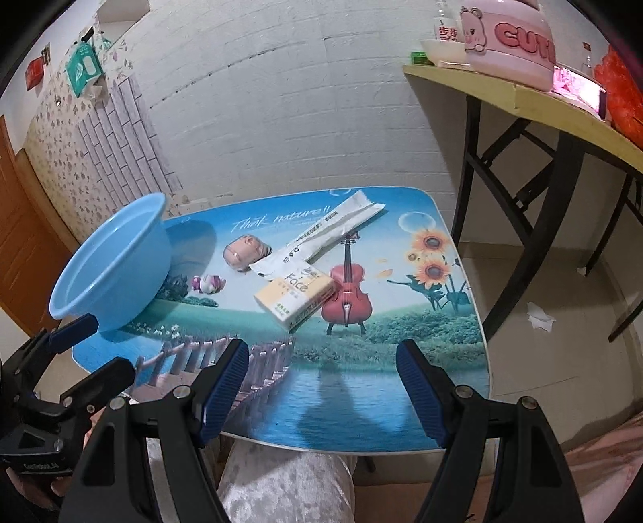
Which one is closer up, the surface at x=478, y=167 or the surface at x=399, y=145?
surface at x=478, y=167
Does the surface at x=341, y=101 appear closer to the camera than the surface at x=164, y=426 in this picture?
No.
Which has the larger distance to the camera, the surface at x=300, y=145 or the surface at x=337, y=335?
surface at x=300, y=145
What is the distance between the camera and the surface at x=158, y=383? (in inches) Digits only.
7.6
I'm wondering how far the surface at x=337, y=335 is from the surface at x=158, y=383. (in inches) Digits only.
7.6
